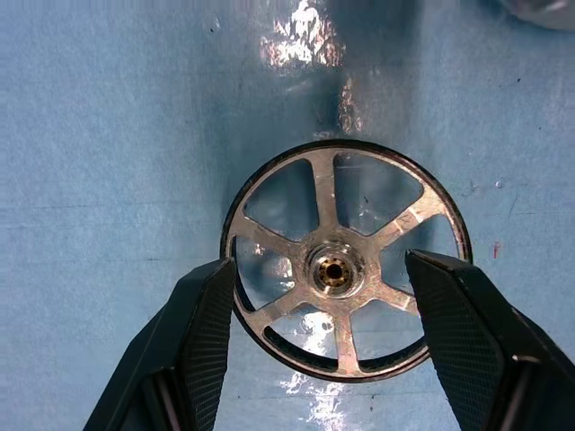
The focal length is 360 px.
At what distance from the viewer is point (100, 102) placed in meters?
0.131

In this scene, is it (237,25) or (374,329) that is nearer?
(237,25)

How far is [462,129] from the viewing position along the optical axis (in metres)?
0.125

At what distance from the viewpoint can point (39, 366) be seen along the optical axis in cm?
17.1

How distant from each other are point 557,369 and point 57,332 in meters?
0.186

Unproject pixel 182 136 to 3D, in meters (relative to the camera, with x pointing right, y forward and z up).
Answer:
(-0.039, 0.134, 0.031)

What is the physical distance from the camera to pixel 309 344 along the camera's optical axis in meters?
0.158

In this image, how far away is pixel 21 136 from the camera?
0.134 metres

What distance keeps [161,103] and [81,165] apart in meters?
0.041

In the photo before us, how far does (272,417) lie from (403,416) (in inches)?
2.59

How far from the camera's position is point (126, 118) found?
0.133 meters

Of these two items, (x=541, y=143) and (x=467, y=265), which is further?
(x=541, y=143)

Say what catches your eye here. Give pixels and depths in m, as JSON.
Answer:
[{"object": "rotor", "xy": [345, 269], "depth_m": 0.113}]

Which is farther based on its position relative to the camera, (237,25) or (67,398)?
(67,398)

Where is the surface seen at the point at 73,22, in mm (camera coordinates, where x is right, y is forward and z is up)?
(-75, 122, 69)

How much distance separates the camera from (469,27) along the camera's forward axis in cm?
11.4

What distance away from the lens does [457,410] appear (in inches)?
3.07

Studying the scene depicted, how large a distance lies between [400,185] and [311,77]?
0.051 m
